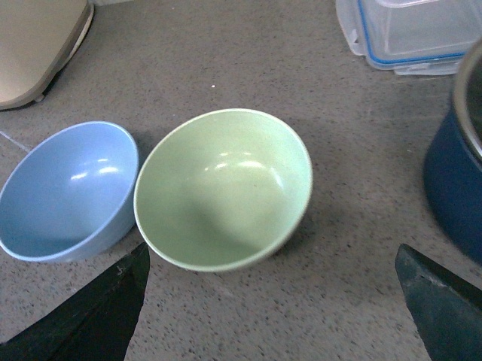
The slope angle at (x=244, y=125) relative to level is 66°.
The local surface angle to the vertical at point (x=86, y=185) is 60°.
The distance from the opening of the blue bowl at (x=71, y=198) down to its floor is 5.5 cm.
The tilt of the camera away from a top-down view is 33°.
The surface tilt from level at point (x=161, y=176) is 65°.
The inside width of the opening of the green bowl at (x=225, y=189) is 12.7 cm.
